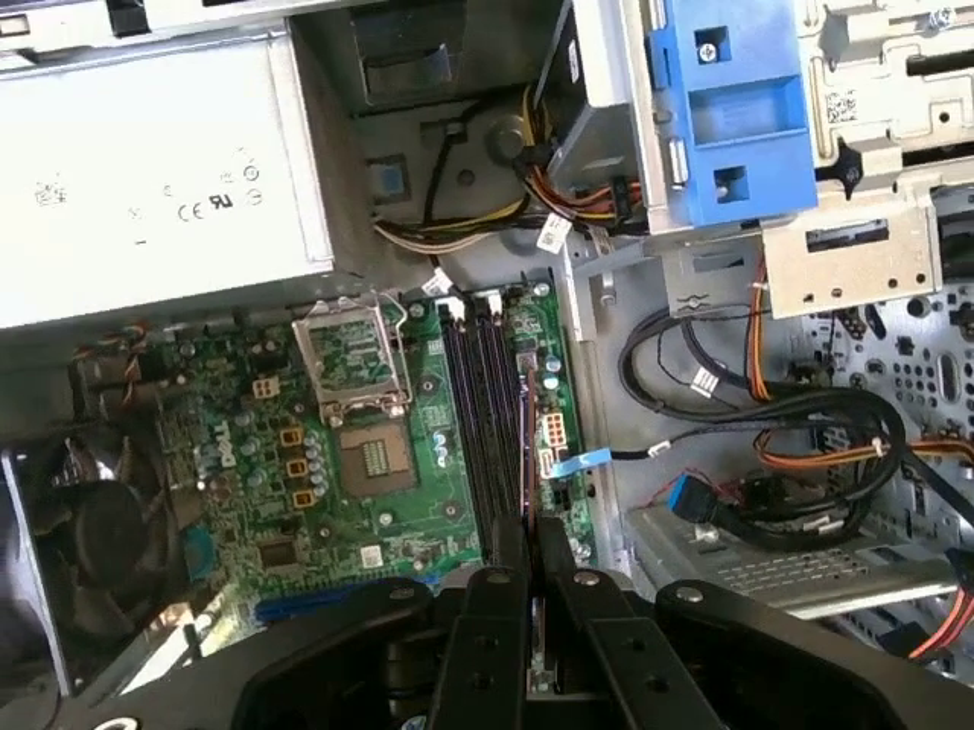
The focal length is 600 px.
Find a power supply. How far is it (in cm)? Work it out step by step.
Pixel: (154, 169)
Endpoints: (124, 52), (167, 298)
Span in the image = sqrt((167 - 124)^2 + (298 - 52)^2) = 250 px
Physical span: about 7.9 cm
Distance from the camera = focal length * physical span / span in the image = 600 * 7.9 / 250 = 19.0 cm
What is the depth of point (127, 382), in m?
0.30
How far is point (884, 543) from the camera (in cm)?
27.6
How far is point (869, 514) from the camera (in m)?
0.34
